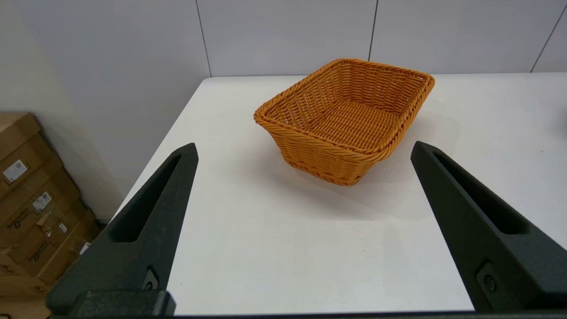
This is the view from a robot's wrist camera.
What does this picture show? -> An orange-brown woven basket sits on a white table between the two dark fingers of a gripper.
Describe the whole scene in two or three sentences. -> A white table stands against pale grey panels, with a woven orange-brown basket resting on it. Dark gripper fingers reach in from the left and right sides of the view. Brown cardboard boxes are stacked off to the left, beyond the table.
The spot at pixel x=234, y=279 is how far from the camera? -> Approx. 30.7 cm.
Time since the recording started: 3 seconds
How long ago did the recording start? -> The recording started 3 seconds ago.
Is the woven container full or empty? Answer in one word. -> Empty
